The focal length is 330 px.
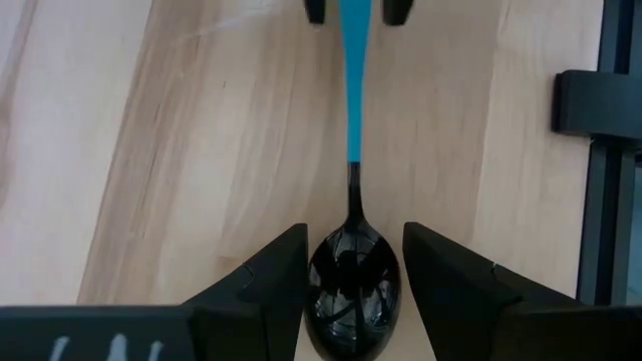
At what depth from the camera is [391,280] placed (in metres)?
0.11

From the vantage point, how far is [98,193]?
117 mm

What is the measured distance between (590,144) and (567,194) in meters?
0.02

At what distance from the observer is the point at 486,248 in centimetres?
12.2

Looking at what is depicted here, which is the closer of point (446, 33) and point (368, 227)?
point (368, 227)

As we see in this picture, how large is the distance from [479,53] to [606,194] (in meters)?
0.07

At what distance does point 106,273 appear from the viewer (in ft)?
0.38

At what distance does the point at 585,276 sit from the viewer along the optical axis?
0.12 metres

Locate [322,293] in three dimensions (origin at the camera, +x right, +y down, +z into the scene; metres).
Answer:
(0.000, 0.036, 0.107)

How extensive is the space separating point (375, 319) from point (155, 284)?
78mm

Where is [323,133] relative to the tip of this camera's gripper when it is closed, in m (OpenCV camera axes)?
(-0.010, -0.038, 0.014)

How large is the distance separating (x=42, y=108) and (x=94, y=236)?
0.05 m

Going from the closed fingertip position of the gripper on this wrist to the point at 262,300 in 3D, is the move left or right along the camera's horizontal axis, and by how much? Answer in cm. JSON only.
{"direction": "left", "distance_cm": 2.2}

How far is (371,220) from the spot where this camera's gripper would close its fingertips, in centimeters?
1.5

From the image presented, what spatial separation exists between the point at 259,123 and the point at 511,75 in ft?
0.34

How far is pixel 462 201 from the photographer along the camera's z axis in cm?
12.4

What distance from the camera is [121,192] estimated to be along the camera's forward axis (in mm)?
117

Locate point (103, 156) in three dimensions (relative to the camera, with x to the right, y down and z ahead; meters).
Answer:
(-0.081, -0.010, 0.118)

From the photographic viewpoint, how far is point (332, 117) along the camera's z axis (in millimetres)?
124

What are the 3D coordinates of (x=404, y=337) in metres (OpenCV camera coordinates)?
(0.029, 0.056, 0.117)

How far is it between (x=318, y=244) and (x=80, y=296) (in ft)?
0.28

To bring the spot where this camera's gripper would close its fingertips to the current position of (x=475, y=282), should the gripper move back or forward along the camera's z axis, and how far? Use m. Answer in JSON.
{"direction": "back", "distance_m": 0.044}

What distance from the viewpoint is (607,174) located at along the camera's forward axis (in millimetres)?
127
